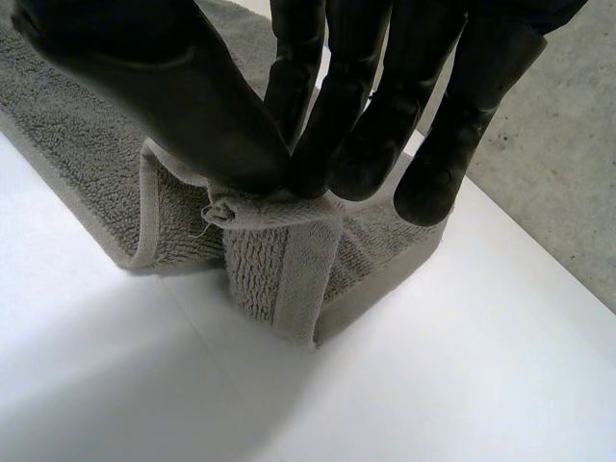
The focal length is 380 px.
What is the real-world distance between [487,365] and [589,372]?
0.15 metres

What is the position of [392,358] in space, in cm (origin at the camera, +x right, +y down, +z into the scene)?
(6.8, 10.1, 29.4)

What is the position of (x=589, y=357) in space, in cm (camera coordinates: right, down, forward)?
(31.0, 14.1, 40.9)

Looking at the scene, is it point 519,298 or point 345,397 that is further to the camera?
point 519,298

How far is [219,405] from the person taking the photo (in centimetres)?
21.9

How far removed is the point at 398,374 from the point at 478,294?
0.526 feet

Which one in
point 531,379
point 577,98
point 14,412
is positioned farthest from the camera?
point 577,98

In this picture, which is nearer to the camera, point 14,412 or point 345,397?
point 14,412

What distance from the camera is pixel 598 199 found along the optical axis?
0.51 meters

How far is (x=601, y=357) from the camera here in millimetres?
420

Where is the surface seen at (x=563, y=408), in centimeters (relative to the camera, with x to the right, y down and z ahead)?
(23.2, 16.2, 33.7)

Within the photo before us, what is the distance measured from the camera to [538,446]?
0.973 feet

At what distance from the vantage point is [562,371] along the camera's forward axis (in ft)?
1.22

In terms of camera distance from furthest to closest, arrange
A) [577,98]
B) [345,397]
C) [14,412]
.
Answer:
[577,98] → [345,397] → [14,412]

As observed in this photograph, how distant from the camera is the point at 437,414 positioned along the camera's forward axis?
0.912 feet

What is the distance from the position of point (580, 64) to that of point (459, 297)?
1.212 ft

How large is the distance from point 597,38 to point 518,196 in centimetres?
21.9

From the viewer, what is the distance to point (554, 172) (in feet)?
1.75

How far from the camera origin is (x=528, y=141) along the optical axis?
54.4cm

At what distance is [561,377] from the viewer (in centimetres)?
36.3

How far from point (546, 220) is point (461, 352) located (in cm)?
33.2

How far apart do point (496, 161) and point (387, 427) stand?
1.522 ft

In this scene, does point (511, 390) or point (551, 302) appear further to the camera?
point (551, 302)
